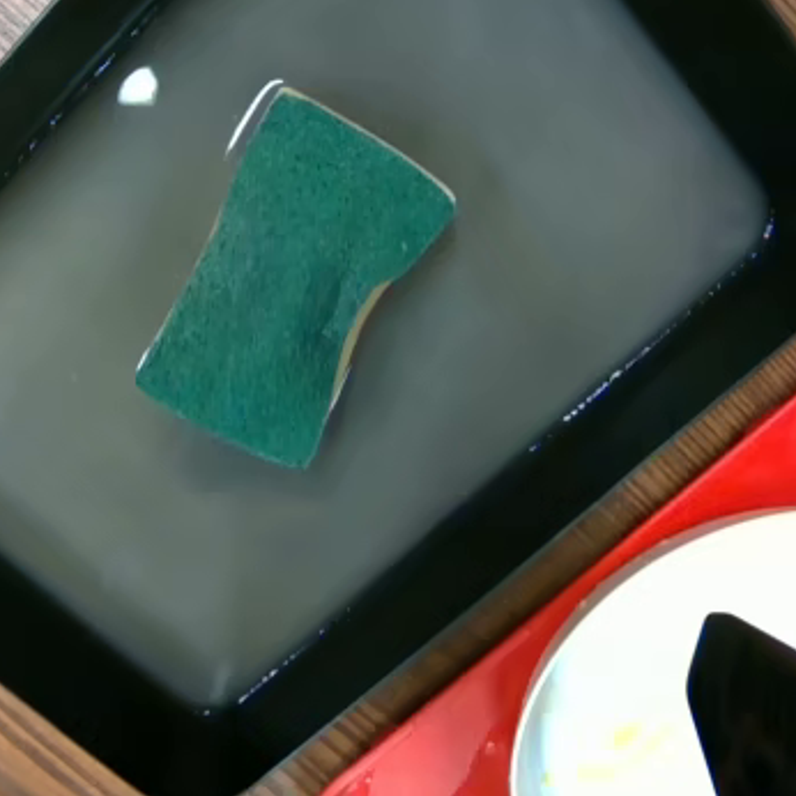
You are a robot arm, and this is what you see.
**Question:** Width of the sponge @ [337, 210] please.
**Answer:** About 47 millimetres.

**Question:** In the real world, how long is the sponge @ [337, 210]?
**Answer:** About 88 millimetres.

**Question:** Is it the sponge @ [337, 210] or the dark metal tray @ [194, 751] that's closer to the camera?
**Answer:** The sponge.

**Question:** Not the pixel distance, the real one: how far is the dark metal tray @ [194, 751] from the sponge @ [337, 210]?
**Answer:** About 182 millimetres.

